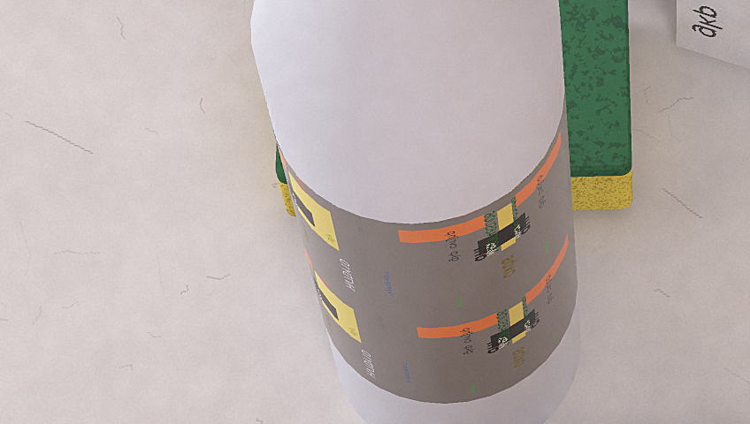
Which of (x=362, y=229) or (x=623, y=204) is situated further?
(x=623, y=204)

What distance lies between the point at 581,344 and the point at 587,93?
0.078 m

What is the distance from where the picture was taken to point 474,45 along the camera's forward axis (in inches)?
23.46

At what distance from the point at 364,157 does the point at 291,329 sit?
0.629 feet

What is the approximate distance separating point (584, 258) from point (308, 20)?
226mm

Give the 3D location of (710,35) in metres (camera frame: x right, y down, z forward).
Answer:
(0.107, -0.056, 0.818)

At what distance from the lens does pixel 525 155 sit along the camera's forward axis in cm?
63.4

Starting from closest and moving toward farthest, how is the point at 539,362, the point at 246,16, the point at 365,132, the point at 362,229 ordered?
the point at 365,132 → the point at 362,229 → the point at 539,362 → the point at 246,16

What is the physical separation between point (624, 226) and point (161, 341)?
0.149 m

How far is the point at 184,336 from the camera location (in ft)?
2.624

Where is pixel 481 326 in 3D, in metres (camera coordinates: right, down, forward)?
(0.029, 0.031, 0.696)

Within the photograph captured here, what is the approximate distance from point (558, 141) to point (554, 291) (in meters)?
0.070

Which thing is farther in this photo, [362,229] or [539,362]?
[539,362]

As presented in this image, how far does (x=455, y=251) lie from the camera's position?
655mm

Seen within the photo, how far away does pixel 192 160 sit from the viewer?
2.723 feet

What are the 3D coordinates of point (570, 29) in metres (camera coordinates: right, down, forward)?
(0.061, -0.057, 0.806)

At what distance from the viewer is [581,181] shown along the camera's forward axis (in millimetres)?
789

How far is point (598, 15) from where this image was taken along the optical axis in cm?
80.7

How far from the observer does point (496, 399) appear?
2.428 ft

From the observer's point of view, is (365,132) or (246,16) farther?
(246,16)

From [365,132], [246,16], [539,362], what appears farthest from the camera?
[246,16]

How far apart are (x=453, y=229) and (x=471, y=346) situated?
2.73 inches

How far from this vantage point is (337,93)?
60.3cm
